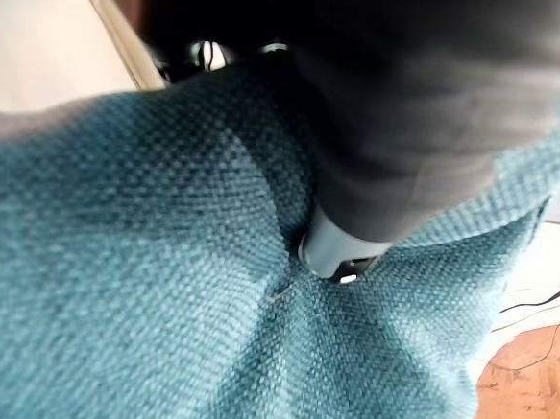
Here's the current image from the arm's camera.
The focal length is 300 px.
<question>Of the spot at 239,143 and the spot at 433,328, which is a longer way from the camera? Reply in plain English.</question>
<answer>That's the spot at 433,328.</answer>
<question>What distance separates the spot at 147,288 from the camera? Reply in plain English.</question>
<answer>Roughly 66 mm from the viewpoint.</answer>
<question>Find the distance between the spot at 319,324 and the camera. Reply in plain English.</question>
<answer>Depth: 99 mm.</answer>
